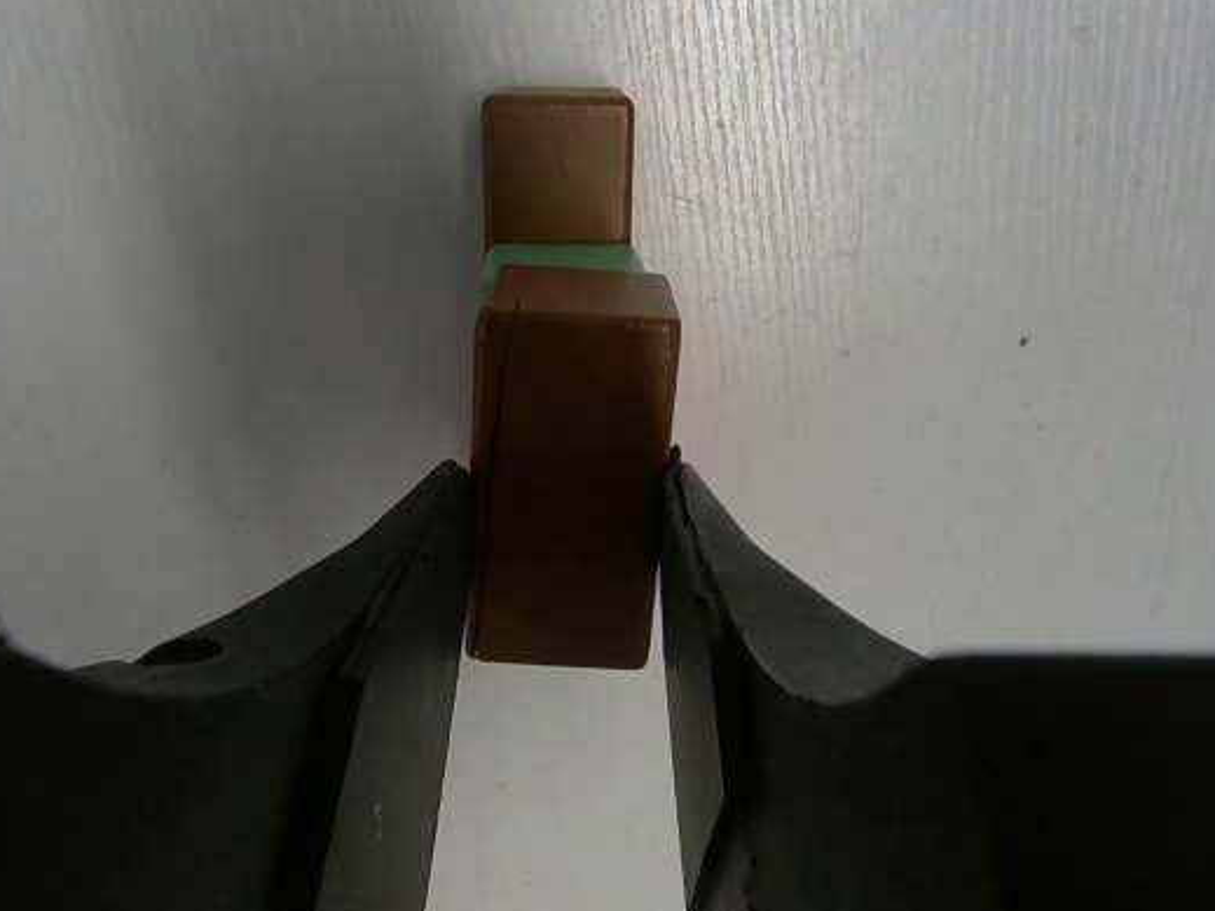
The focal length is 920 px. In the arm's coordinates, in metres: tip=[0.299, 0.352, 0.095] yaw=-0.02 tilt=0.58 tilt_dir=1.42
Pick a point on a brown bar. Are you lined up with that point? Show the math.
Brown bar: pixel (572, 471)
Where the gripper would land: (568, 481)
Offset right in the picture ≈ 0.001 m
Offset up in the picture ≈ 0.007 m
Picture right, in the arm's axes = (cos(yaw), sin(yaw)) = (cos(-0.02), sin(-0.02)) = (1.000, -0.020)
Picture up, in the arm's axes = (-sin(yaw), cos(yaw)) = (0.020, 1.000)
Move = offset right × picture right + offset up × picture up = 0.001 × (1.000, -0.020) + 0.007 × (0.020, 1.000) = (0.001, 0.007) m
Goal = tip + move = (0.299, 0.352) + (0.001, 0.007) = (0.300, 0.359) m
Length of the move = √(0.001² + 0.007²) = 0.007 m
Lined up (within 0.02 m)? 0.007 < 0.02, so yes
